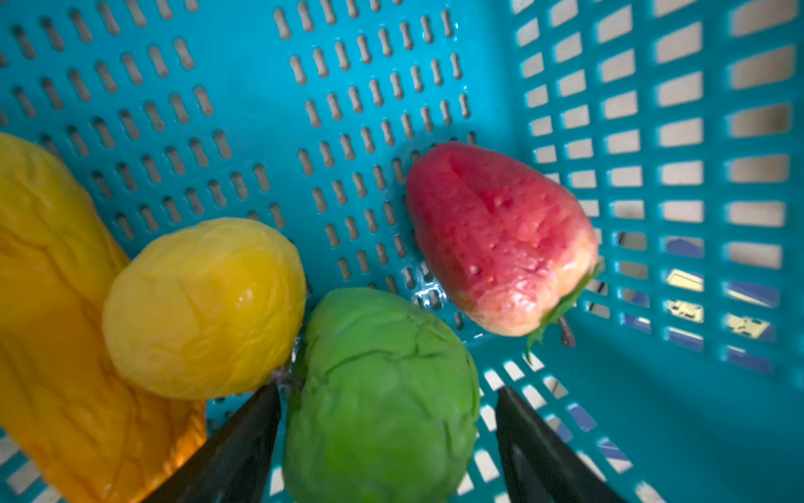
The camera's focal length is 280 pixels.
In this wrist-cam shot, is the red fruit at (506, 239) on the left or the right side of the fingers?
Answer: The answer is right.
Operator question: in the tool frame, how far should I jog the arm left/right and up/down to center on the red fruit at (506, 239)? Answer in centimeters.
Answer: Go 4.2 centimeters right and 4.6 centimeters up.
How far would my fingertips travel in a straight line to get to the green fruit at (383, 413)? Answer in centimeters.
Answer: Around 2.8 centimeters, I'd say.
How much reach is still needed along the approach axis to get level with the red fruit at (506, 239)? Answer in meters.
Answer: The red fruit at (506, 239) is 0.023 meters ahead.
